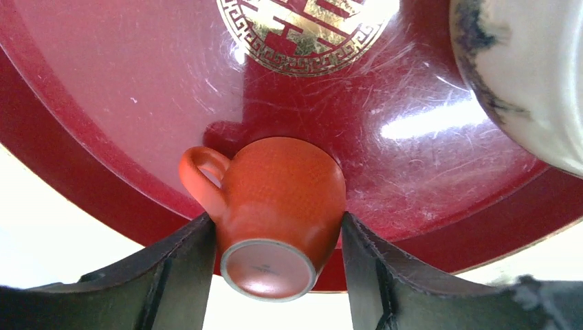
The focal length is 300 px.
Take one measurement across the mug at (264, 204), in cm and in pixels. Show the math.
Actual span ≈ 7.3 cm
Edge pixels: (257, 141), (277, 301)
Span in the image = √((277 - 257)² + (301 - 141)²) = 161 px
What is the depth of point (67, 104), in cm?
14.6
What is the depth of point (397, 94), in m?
0.130
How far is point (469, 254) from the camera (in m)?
0.149
